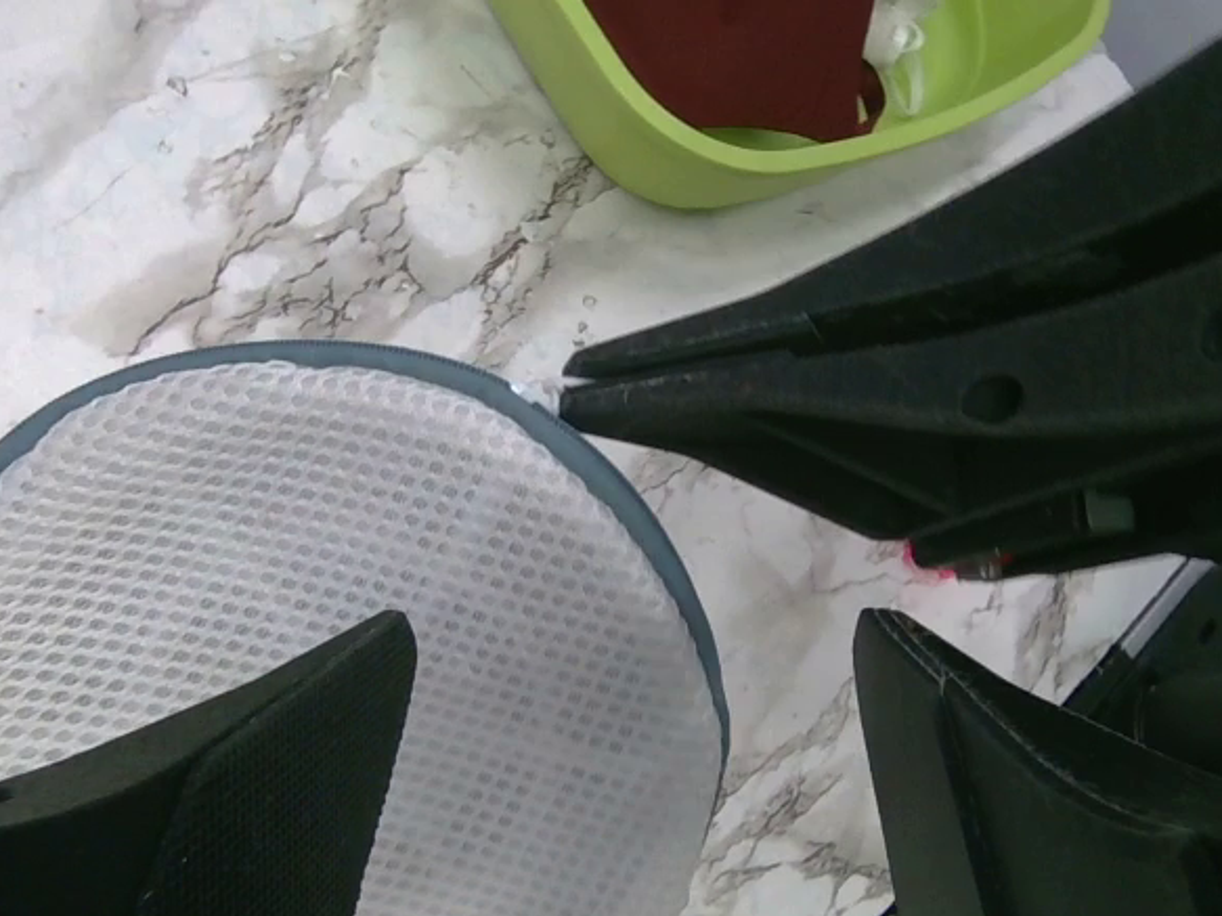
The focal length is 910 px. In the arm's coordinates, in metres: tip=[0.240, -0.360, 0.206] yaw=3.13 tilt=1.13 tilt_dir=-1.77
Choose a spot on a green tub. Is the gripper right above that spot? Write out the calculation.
Green tub: at (1005, 42)
Going straight down, the gripper lands at: (591, 638)
Offset right in the image ≈ 0.240 m
Offset up in the image ≈ 0.305 m
Image right, in the arm's axes = (cos(yaw), sin(yaw)) = (cos(3.13), sin(3.13)) = (-1.000, 0.012)
Image up, in the arm's axes = (-sin(yaw), cos(yaw)) = (-0.012, -1.000)
Move = offset right × image right + offset up × image up = 0.240 × (-1.000, 0.012) + 0.305 × (-0.012, -1.000) = (-0.244, -0.302) m
New position = tip + move = (0.240, -0.360) + (-0.244, -0.302) = (-0.004, -0.662) m
Length of the move = √((-0.244)² + (-0.302)²) = 0.388 m
Lined up (within 0.02 m)? 0.388 ≥ 0.02, so no
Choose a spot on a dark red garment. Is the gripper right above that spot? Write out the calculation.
Dark red garment: at (751, 63)
Going straight down, the gripper lands at: (591, 638)
Offset right in the image ≈ 0.102 m
Offset up in the image ≈ 0.250 m
Image right, in the arm's axes = (cos(yaw), sin(yaw)) = (cos(3.13), sin(3.13)) = (-1.000, 0.012)
Image up, in the arm's axes = (-sin(yaw), cos(yaw)) = (-0.012, -1.000)
Move = offset right × image right + offset up × image up = 0.102 × (-1.000, 0.012) + 0.250 × (-0.012, -1.000) = (-0.105, -0.249) m
New position = tip + move = (0.240, -0.360) + (-0.105, -0.249) = (0.135, -0.609) m
Length of the move = √((-0.105)² + (-0.249)²) = 0.270 m
Lined up (within 0.02 m)? 0.270 ≥ 0.02, so no
